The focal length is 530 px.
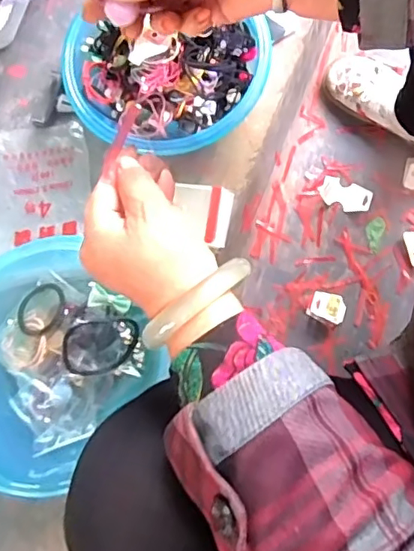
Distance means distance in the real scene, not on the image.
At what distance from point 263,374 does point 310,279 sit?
0.486 m

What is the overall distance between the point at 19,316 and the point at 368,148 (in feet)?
1.665

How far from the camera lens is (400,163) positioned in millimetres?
757

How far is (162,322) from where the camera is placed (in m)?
0.329

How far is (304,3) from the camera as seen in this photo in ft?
0.976

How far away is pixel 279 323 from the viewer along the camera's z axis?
2.563 feet

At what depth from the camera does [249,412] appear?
30.5 centimetres

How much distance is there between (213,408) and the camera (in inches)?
12.21

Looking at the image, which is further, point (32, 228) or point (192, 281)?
point (32, 228)

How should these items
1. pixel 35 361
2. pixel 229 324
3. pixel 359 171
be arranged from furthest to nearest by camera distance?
pixel 359 171 → pixel 35 361 → pixel 229 324

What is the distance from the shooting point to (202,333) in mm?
318

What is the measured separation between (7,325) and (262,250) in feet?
1.107

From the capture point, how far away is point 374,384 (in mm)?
431

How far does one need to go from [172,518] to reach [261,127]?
1.355 ft

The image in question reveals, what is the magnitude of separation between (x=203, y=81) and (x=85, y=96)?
5.06 inches

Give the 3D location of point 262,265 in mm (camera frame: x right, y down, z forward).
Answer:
(83, -20, 777)

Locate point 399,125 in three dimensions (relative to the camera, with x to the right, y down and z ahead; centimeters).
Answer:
(27.2, -21.0, 69.9)

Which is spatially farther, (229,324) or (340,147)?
(340,147)

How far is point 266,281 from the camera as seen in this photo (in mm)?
786

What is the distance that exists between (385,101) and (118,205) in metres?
0.497

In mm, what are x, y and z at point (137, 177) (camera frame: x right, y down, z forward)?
(-43, -65, 347)

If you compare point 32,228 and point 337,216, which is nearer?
point 32,228

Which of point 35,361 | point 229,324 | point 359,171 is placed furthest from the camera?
point 359,171
